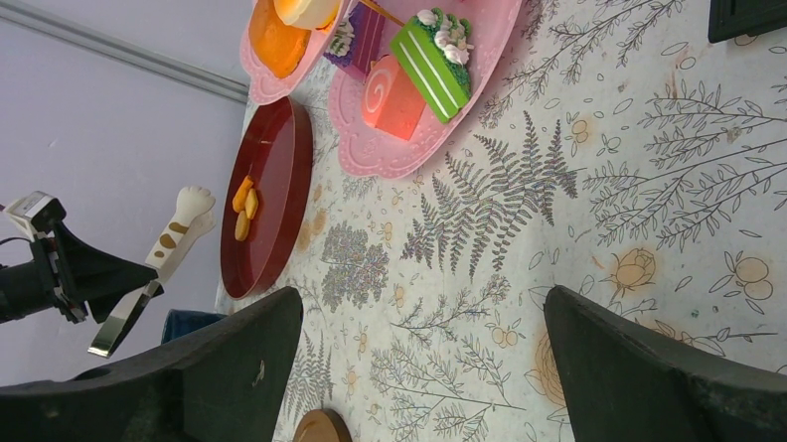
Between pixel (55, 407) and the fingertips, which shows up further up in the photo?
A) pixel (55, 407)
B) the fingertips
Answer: B)
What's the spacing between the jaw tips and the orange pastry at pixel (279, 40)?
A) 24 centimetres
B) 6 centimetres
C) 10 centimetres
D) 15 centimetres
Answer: A)
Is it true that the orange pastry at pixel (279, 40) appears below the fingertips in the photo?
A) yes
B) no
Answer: B)
